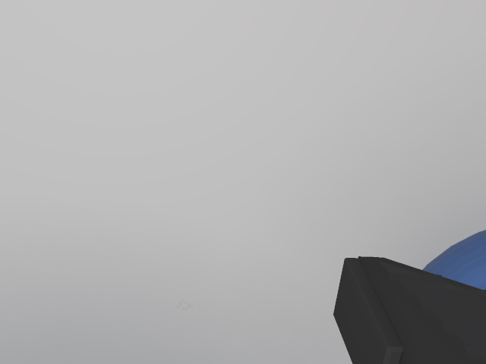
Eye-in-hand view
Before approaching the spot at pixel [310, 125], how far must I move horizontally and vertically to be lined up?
Right 1.4 in and up 0.4 in

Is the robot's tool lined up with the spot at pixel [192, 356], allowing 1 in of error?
No

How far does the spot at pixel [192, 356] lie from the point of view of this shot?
About 6.4 in

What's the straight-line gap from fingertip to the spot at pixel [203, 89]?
About 1.9 in

